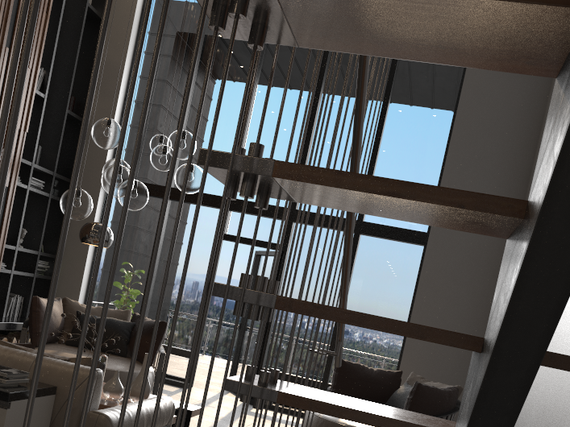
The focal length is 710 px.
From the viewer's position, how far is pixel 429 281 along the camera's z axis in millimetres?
8393

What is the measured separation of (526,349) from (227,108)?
8.65 meters

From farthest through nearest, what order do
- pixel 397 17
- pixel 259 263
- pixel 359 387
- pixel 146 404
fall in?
pixel 259 263, pixel 359 387, pixel 146 404, pixel 397 17

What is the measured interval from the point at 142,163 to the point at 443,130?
3.91 metres

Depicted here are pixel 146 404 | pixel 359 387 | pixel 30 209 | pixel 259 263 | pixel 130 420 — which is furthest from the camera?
pixel 259 263

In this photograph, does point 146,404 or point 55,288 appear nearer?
point 55,288

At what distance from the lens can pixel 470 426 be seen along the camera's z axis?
4.13ft

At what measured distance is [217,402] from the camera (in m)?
8.19

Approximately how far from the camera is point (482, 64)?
117cm

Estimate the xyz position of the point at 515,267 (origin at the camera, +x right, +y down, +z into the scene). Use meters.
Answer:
(0.35, 0.08, 1.08)

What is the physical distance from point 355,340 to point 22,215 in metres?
4.33

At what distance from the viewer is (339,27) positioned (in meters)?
1.15

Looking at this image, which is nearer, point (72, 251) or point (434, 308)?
point (434, 308)

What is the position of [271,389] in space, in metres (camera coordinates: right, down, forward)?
(-0.03, 0.42, 1.65)

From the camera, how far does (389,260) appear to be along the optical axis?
879 centimetres

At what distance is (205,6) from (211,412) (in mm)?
6899

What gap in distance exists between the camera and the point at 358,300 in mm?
8784

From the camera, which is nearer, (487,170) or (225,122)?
(487,170)

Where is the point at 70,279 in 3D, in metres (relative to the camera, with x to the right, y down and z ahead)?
(-2.86, 0.86, 9.30)

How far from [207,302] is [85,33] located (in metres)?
9.16

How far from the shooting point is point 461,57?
1164mm

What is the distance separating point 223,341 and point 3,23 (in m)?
7.80

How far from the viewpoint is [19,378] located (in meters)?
3.12
